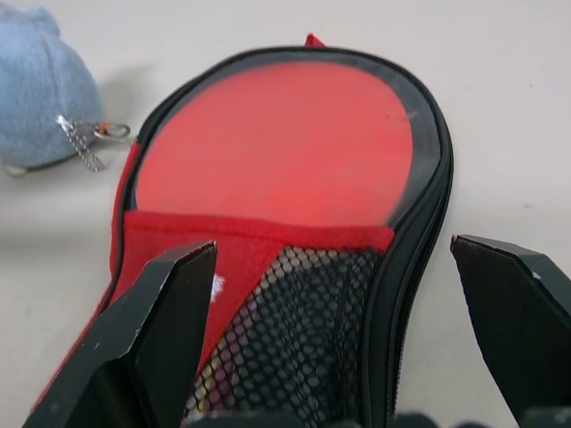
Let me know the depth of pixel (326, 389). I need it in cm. About 12.6 cm.
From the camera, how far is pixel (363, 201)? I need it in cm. About 17.4 cm.
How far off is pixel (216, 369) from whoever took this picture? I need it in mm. About 132 mm.
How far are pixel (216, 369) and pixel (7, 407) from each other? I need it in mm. About 95 mm.
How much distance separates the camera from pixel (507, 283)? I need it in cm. About 7.9 cm.
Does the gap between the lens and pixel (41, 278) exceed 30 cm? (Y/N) N.
